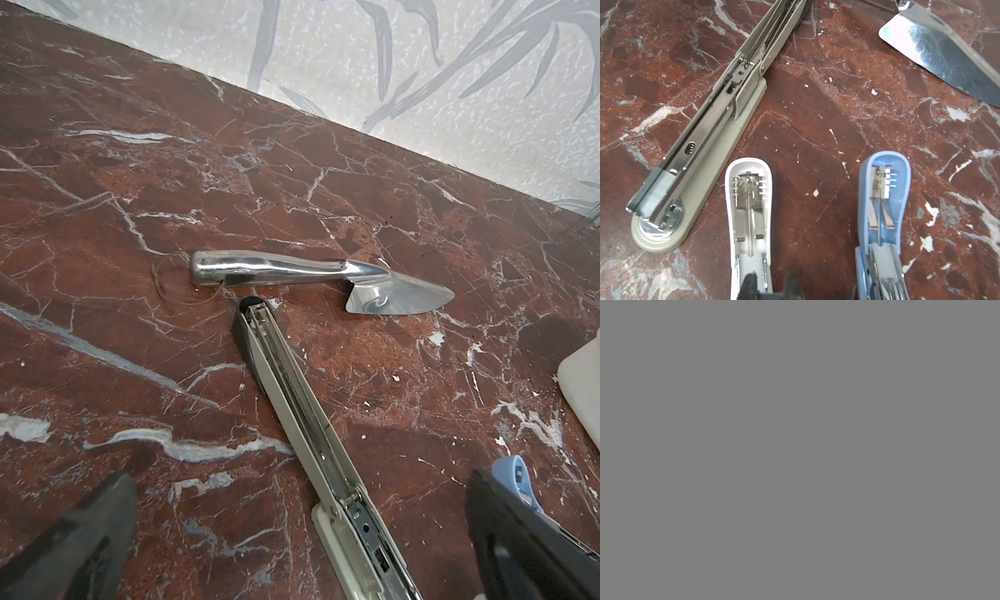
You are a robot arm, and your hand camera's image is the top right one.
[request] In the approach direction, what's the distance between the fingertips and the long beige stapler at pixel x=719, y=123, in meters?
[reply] about 0.090 m
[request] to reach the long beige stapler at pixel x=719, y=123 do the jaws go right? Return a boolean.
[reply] false
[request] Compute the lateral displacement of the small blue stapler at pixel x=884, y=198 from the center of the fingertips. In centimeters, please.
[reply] right: 7.8 cm
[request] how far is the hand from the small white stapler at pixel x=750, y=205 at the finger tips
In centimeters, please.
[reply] about 5.0 cm
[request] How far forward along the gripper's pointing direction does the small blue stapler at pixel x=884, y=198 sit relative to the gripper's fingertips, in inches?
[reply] about 2.2 in
